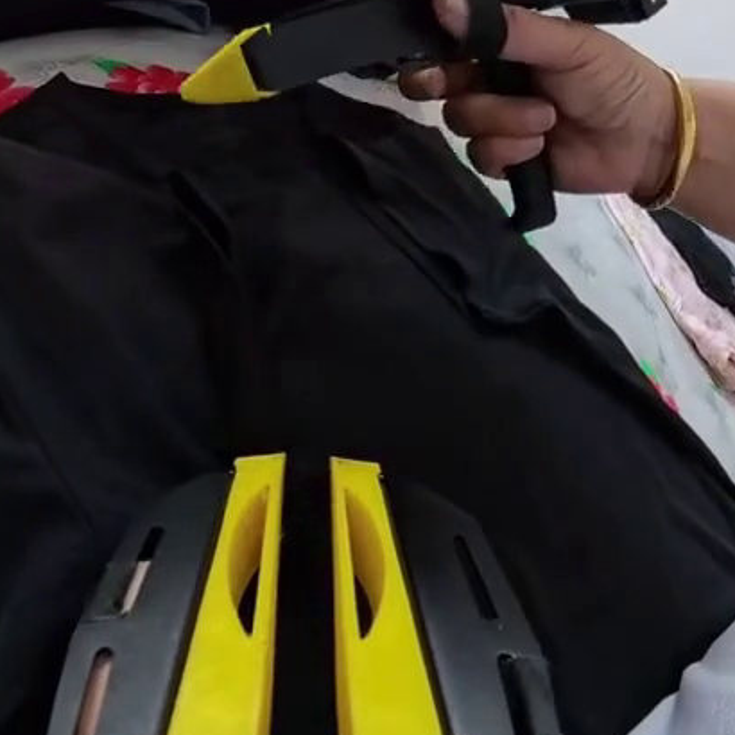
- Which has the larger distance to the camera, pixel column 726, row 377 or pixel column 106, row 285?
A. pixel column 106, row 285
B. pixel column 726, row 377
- B.
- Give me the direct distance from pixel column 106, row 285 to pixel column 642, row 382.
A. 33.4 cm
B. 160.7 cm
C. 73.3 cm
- A.
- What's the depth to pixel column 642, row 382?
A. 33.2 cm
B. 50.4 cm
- A.
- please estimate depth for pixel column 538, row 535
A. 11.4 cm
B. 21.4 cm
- B.
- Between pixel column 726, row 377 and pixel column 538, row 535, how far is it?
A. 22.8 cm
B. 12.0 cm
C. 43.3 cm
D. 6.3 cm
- C.
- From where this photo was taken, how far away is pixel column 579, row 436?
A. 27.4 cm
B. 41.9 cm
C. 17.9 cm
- A.
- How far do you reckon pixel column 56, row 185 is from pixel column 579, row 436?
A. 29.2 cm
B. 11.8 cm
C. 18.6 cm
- A.
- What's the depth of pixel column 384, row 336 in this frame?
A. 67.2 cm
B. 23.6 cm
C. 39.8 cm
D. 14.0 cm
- B.
